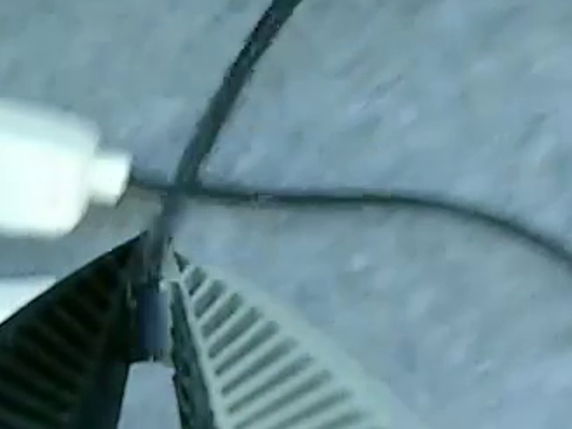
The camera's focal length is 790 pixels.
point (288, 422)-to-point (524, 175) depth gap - 91 millimetres.
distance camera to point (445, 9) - 168 millimetres.
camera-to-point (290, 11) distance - 165 millimetres.
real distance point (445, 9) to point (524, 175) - 42 millimetres.
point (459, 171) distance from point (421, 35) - 33 millimetres.
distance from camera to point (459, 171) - 183 millimetres.
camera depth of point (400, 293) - 196 millimetres.
